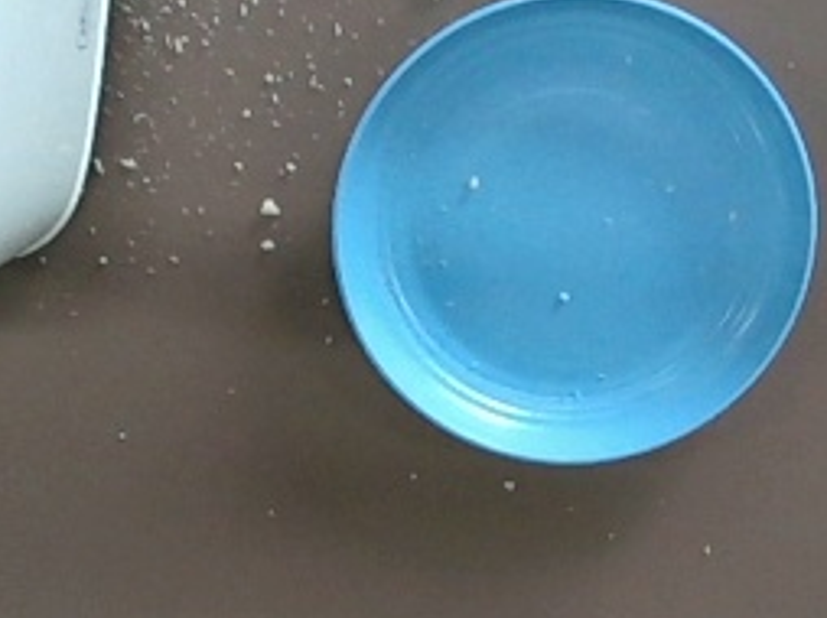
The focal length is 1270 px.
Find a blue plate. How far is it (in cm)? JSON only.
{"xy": [577, 203], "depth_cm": 52.9}
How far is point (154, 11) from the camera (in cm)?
51.2
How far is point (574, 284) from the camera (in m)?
0.539
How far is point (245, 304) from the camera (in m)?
0.548
